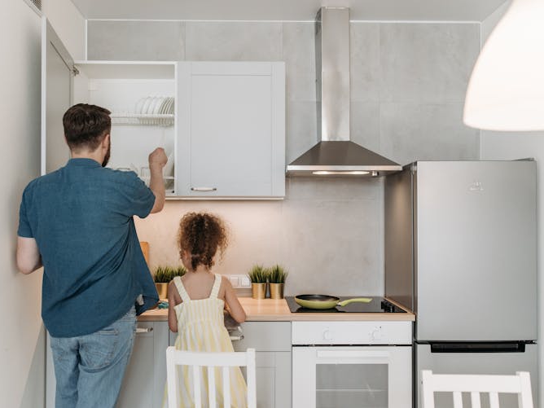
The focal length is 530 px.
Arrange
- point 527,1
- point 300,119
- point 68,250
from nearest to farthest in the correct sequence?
point 527,1 < point 68,250 < point 300,119

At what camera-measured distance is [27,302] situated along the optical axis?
219 cm

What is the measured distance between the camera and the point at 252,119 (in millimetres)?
2933

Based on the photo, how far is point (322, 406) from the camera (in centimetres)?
270

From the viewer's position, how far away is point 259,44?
3.28m

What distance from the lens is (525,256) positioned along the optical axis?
8.64 feet

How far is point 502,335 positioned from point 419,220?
0.70 metres

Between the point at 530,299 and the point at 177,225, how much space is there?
1.99 m

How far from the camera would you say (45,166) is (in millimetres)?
2097

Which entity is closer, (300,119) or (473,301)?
(473,301)

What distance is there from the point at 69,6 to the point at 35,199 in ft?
4.90

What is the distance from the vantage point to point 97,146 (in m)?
2.01

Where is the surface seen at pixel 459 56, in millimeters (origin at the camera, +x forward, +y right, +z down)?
(3313, 1172, -920)

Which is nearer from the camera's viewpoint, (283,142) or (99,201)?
(99,201)

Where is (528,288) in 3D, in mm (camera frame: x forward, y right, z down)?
(2627, 1269, 420)

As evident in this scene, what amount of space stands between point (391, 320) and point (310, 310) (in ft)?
1.39

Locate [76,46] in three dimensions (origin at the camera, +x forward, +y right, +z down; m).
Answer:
(3.06, -1.12, -0.90)

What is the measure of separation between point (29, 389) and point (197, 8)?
216 cm

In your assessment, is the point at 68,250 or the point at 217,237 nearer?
the point at 68,250

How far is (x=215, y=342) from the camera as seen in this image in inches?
94.7

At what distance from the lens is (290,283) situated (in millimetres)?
3267

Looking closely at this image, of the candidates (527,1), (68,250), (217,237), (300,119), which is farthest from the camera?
(300,119)

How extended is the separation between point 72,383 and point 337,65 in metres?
2.17
